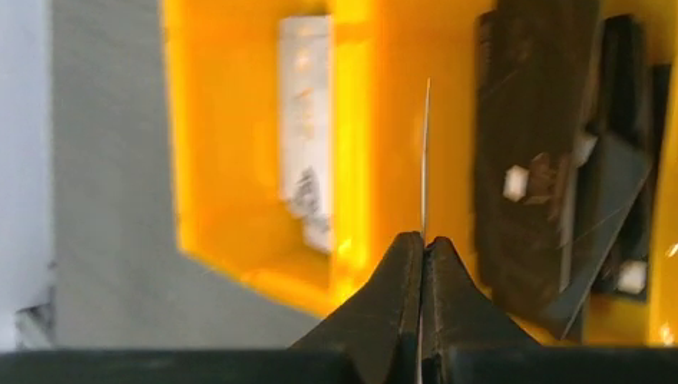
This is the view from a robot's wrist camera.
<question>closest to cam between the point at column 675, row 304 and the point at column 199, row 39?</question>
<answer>Between the point at column 675, row 304 and the point at column 199, row 39, the lens is nearest to the point at column 675, row 304.</answer>
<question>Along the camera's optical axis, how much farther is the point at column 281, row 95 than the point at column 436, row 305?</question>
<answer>The distance from the camera to the point at column 281, row 95 minus the distance to the point at column 436, row 305 comes out to 23.1cm.</answer>
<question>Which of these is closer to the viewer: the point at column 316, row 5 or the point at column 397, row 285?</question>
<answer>Between the point at column 397, row 285 and the point at column 316, row 5, the nearer to the camera turns out to be the point at column 397, row 285.</answer>
